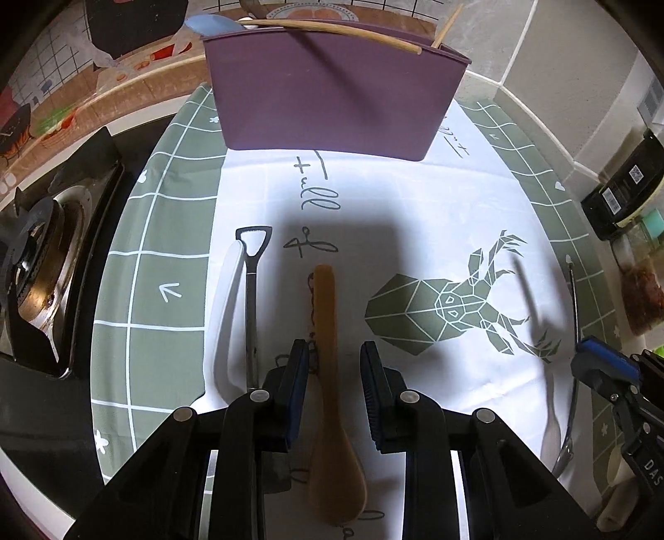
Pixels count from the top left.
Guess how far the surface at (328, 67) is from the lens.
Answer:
12.3 centimeters
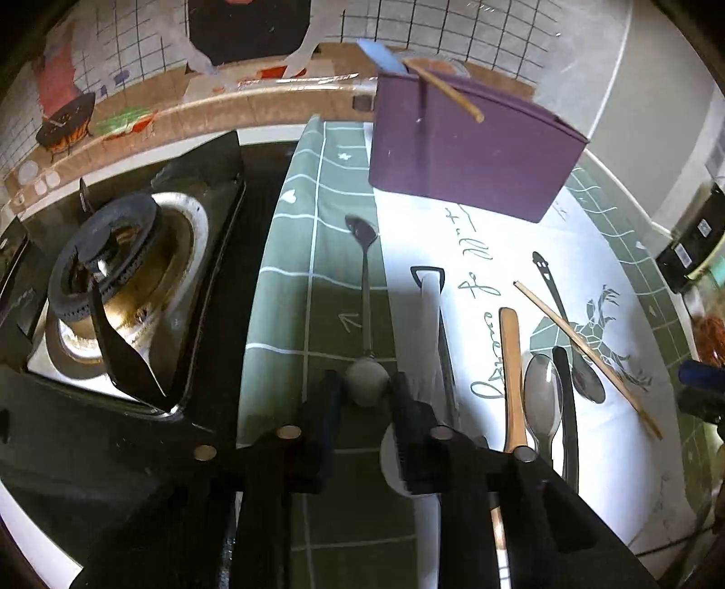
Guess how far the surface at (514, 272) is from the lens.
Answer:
19.1 centimeters
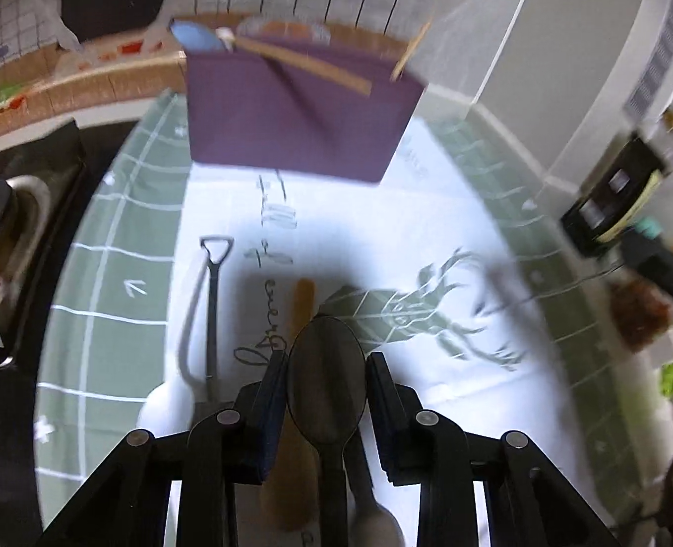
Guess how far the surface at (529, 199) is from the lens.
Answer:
32.1 centimeters
